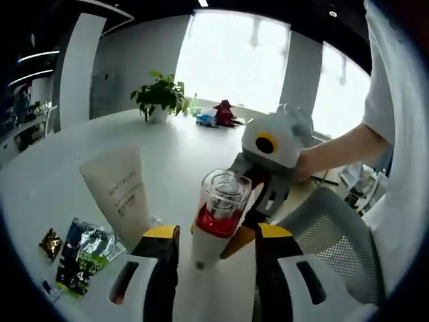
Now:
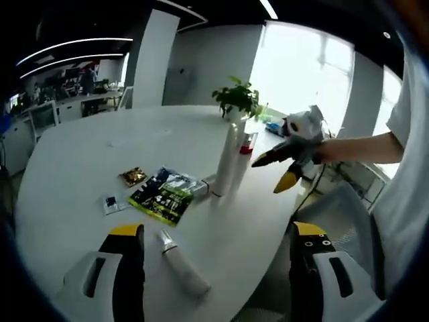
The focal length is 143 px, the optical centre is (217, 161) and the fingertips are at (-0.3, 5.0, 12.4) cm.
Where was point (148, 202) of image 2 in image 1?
[73, 283]
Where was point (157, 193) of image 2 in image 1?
[77, 268]
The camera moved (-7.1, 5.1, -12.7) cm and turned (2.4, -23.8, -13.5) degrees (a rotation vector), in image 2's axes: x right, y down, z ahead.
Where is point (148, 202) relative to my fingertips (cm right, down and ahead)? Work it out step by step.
In image 1: (73, 283)
Lens distortion: too large to triangulate
Depth by eye ~ 26.5 cm
Right of the camera ~ -14.5 cm
Down from the camera ~ 8.6 cm
Offset = (right, down, depth) - fingertips = (-14.5, 8.6, 26.5) - (-0.3, 5.0, 12.4) = (-14.2, 3.6, 14.1) cm
Is that point where the fingertips would close? no
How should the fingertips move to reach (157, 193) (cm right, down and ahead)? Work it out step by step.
In image 1: (77, 268)
Lens distortion: too large to triangulate
Depth by eye ~ 29.2 cm
Right of the camera ~ -13.3 cm
Down from the camera ~ 7.2 cm
Offset = (right, down, depth) - fingertips = (-13.3, 7.2, 29.2) - (-0.3, 5.0, 12.4) = (-13.0, 2.2, 16.8) cm
Is that point where the fingertips would close? no
